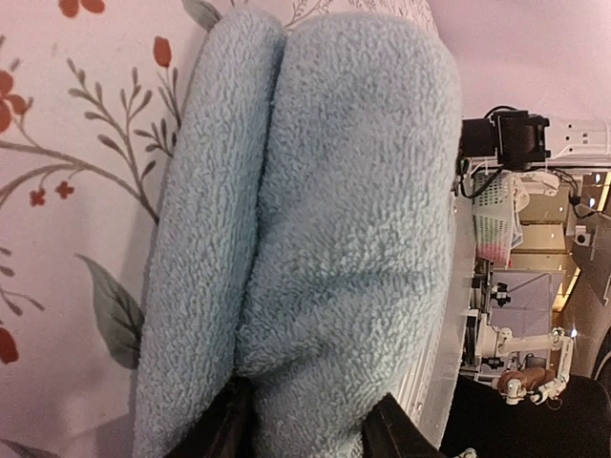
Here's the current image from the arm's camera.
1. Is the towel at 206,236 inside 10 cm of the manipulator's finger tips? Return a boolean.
true
